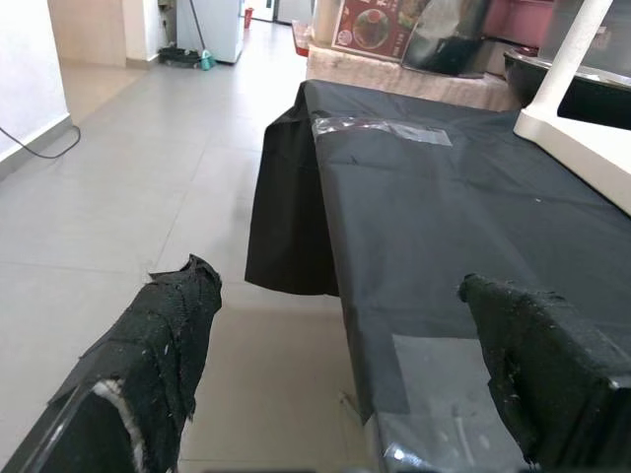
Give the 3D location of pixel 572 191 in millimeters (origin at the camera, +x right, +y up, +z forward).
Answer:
(289, 55, 453)

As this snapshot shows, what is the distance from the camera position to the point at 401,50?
3.278 feet

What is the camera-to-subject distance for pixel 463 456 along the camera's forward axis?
0.17 m

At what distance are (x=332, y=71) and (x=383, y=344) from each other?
91.3 centimetres

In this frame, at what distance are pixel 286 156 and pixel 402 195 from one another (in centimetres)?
44.5

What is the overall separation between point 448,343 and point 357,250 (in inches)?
3.56

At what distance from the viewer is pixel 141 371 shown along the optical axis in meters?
0.06

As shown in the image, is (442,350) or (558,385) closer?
(558,385)

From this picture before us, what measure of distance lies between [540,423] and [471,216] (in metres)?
0.30

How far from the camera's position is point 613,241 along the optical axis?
367mm

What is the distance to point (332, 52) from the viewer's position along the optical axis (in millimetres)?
975

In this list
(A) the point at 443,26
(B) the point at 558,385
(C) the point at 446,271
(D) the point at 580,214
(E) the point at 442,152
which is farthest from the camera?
(A) the point at 443,26

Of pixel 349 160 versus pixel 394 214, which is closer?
pixel 394 214

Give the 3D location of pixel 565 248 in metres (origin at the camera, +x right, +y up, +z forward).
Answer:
(0.209, -0.008, 0.337)

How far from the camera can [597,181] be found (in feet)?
1.53

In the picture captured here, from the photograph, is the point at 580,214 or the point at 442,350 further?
the point at 580,214

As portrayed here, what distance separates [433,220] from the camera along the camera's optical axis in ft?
1.10

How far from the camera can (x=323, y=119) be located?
506 mm

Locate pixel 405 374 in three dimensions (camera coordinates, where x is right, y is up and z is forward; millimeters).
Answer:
(43, -68, 198)

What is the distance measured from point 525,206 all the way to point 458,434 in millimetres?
286

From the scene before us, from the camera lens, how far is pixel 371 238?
297 mm

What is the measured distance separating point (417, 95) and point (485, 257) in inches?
32.83

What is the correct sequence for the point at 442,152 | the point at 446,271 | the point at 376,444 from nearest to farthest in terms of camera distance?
the point at 376,444 < the point at 446,271 < the point at 442,152
